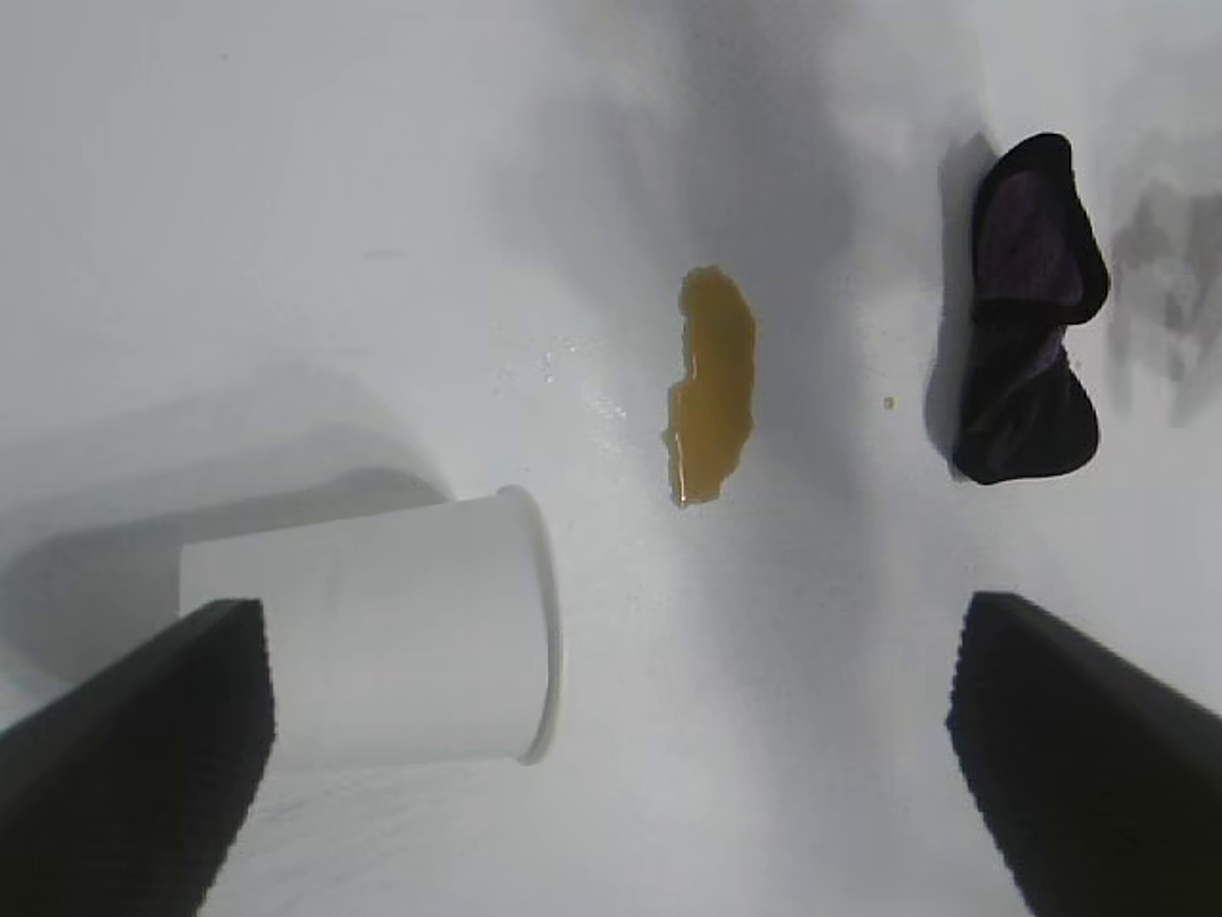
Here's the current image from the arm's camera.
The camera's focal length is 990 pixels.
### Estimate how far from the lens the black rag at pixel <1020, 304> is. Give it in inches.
Its depth is about 13.2 in.

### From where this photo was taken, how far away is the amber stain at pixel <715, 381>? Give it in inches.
About 12.4 in from the camera.

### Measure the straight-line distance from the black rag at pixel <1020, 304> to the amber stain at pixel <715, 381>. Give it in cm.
Best guess: 11.1 cm.

